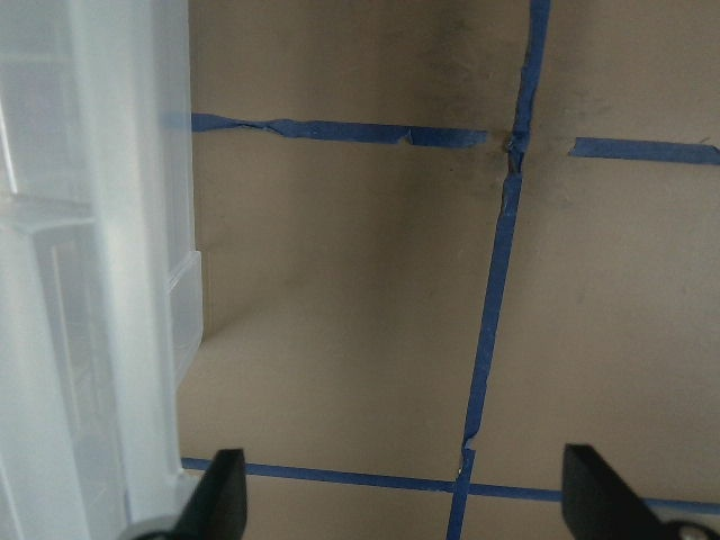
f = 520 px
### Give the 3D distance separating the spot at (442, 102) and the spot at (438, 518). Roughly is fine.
29 cm.

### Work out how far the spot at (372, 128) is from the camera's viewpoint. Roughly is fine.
28 cm.

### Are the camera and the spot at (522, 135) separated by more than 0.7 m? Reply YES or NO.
NO.

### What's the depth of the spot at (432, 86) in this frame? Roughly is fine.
27 cm.

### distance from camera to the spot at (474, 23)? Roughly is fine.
26 cm.

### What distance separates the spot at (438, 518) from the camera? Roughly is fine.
38 cm.

